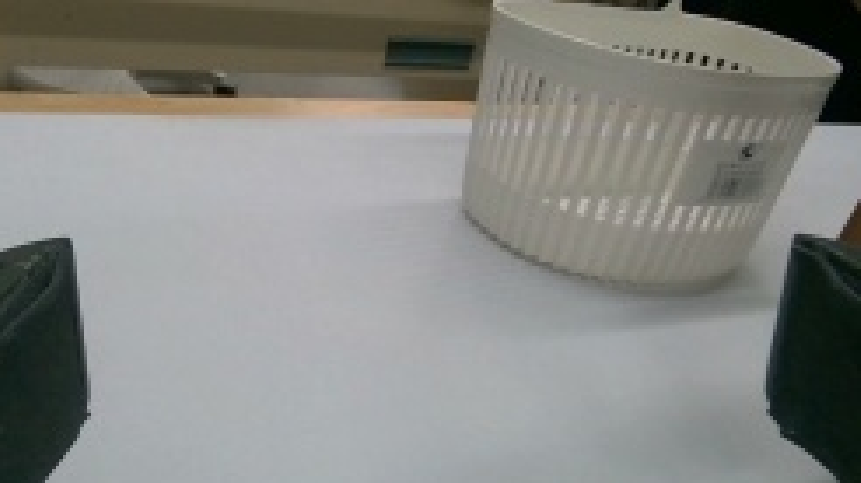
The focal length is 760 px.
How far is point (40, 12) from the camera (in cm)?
134.9
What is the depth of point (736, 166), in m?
0.308
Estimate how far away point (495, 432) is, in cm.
23.8
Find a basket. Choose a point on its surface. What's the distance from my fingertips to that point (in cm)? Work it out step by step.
Where the fingertips would meet: at (408, 275), depth ≈ 11.4 cm
Basket: at (649, 106), depth ≈ 29.3 cm
Forward = object depth - fingertip depth = 29.3 - 11.4 = 17.9 cm
Right of the fingertips ≈ 10.8 cm
Down from the fingertips ≈ -5.3 cm
Total distance = sqrt(forward^2 + right^2 + down^2) = sqrt(17.9^2 + 10.8^2 + (-5.3)^2) = 21.6 cm
